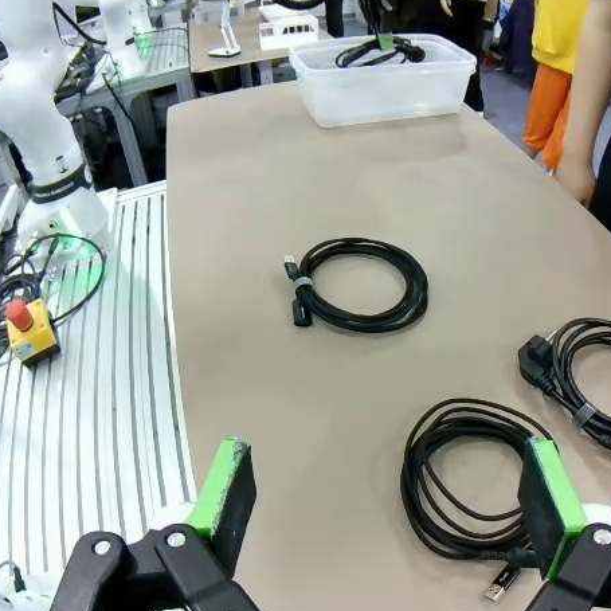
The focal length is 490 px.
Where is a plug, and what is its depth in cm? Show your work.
Pixel: (536, 355)
Opposite edges: (518, 364), (551, 363)
Span in the image = sqrt((551 - 518)^2 + (364 - 363)^2) = 33 px
Physical span ≈ 3.3 cm
Depth = focal length * physical span / span in the image = 490 * 3.3 / 33 = 49.0 cm
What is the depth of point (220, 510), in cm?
10.1
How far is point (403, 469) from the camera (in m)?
0.397
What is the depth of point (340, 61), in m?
0.839
